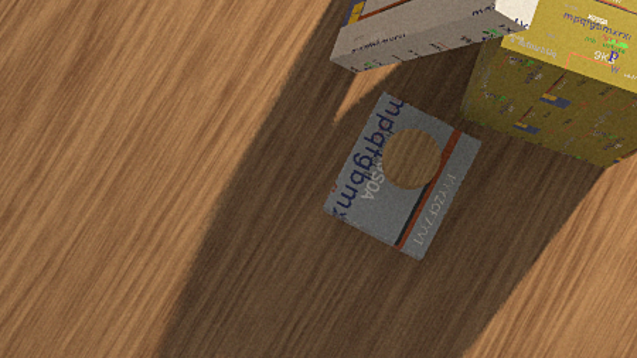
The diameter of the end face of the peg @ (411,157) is 30 mm.
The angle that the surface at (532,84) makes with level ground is 90°.
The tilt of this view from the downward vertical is 9°.
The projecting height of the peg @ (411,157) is 14 mm.
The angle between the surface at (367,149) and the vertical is 90°.
